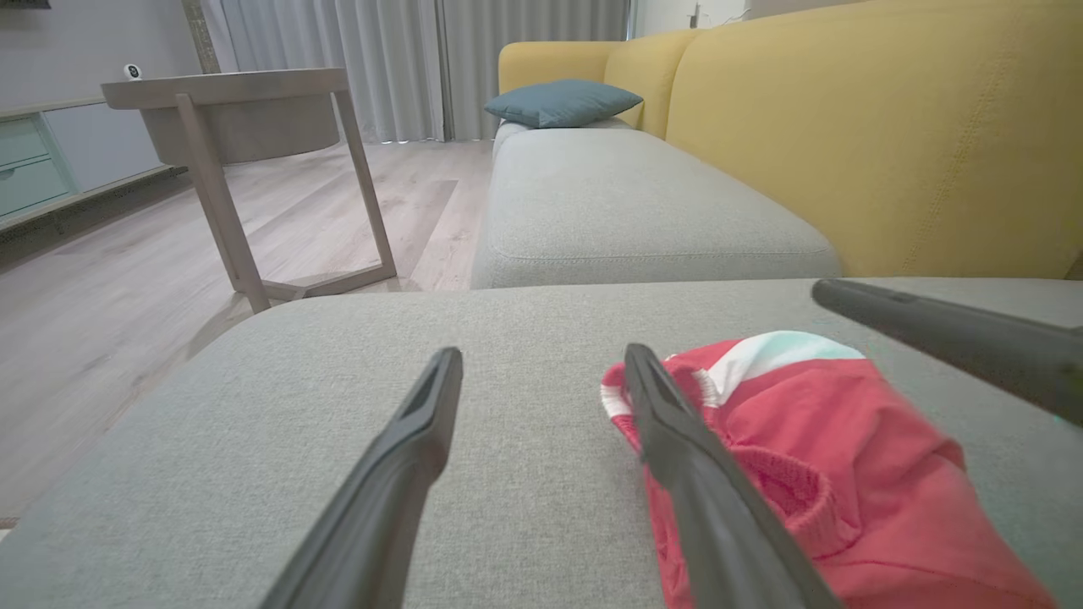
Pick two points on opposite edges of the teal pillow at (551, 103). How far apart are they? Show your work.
Real size ≈ 64.2 cm
Opposite edges: (485, 106), (641, 100)
Size in the image = sqrt((641 - 485)^2 + (106 - 100)^2) = 156 px
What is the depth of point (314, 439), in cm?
24.8
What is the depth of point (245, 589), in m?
0.176
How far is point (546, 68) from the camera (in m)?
2.470
